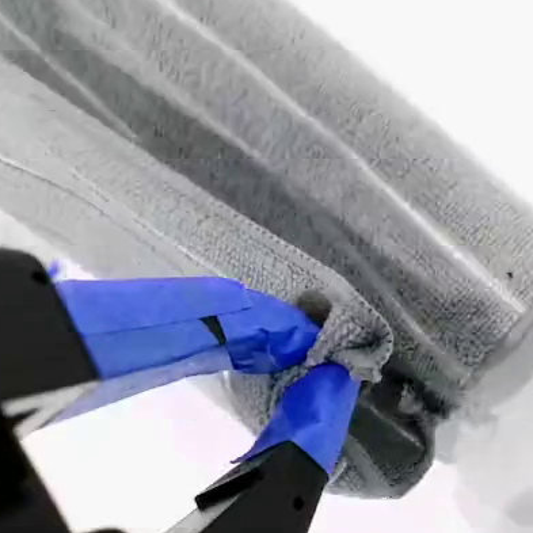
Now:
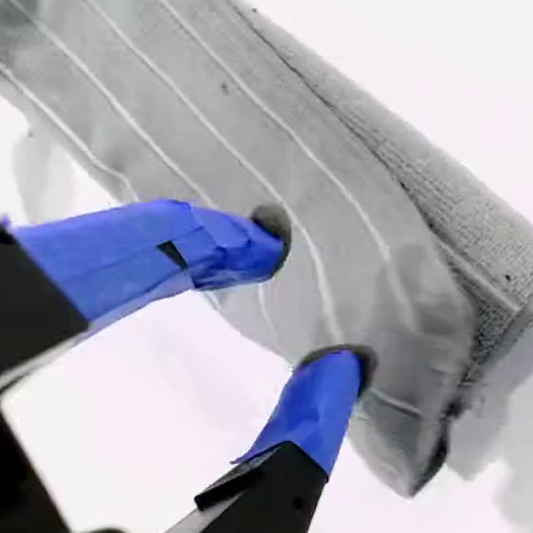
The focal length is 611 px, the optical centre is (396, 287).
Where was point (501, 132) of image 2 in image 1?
[525, 99]
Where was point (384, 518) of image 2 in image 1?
[388, 527]
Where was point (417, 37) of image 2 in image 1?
out of view
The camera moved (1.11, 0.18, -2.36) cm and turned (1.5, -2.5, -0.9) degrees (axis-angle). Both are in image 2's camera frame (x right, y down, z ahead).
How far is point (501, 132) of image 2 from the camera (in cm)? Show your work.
Match in image 1: (525, 99)
Lens distortion: small
Without the rotation = (525, 99) rotated by (-1.5, 2.5, 0.9) degrees = (555, 117)
Disparity in x = 555 − 501 = 54 px
Pixels from centre = 555 − 396 = 159 px
Depth = (focal length × move right − pixels from centre × move ahead) ÷ disparity = (611 × 1.11 − 159 × (-2.36)) ÷ 54 = (678.21 − (-375.24)) ÷ 54 = 1053.45 ÷ 54 = 19.5 cm
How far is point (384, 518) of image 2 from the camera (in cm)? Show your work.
Match in image 1: (388, 527)
Lens distortion: small
Without the rotation = (388, 527) rotated by (-1.5, 2.5, 0.9) degrees = (411, 546)
Disparity in y = 546 − 518 = 28 px
Pixels from centre = 546 − 287 = 259 px
Depth = (focal length × move down − pixels from centre × move ahead) ÷ disparity = (611 × 0.18 − 259 × (-2.36)) ÷ 28 = (109.98 − (-611.24)) ÷ 28 = 721.22 ÷ 28 = 25.8 cm
